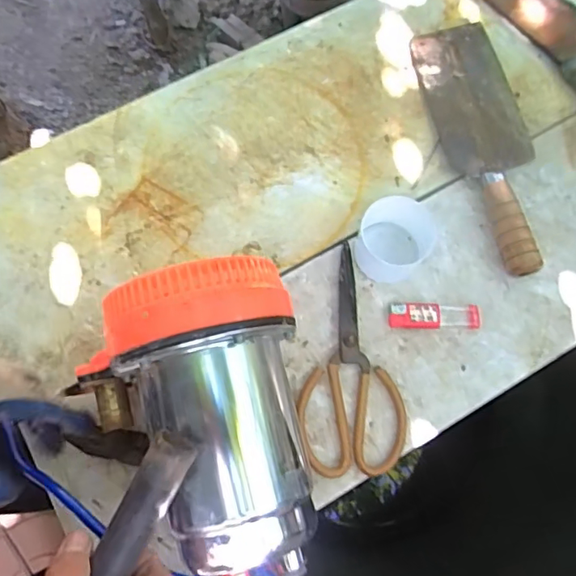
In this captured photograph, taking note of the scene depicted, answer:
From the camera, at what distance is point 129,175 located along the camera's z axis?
0.531 meters

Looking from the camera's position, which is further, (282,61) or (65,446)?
(282,61)

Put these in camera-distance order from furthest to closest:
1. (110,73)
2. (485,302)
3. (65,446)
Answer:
(110,73) > (485,302) > (65,446)

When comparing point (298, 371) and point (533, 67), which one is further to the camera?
point (533, 67)

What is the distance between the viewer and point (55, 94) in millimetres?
1324

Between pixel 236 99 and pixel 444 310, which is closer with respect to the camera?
pixel 444 310

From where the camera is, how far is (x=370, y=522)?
1.070 metres

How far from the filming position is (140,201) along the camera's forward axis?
1.723 ft

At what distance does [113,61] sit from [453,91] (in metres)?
1.053

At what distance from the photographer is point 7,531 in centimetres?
111.3

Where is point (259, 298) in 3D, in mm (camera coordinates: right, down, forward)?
(-20, 8, 365)

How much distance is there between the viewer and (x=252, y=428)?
0.358 metres

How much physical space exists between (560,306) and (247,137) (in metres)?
0.352

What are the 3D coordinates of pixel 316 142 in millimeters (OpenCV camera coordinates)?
(30, -152, 554)

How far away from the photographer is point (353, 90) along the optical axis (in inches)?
22.79

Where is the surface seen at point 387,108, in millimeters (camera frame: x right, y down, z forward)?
(108, -194, 573)

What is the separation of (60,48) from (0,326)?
1146mm

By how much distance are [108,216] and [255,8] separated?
1.191m

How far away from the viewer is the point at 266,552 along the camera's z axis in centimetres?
33.8

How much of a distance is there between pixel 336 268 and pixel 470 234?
140mm

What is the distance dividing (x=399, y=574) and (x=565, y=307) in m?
0.638

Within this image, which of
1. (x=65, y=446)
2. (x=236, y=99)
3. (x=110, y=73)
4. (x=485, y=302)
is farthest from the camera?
(x=110, y=73)

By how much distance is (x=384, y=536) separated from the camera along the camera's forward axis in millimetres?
1024
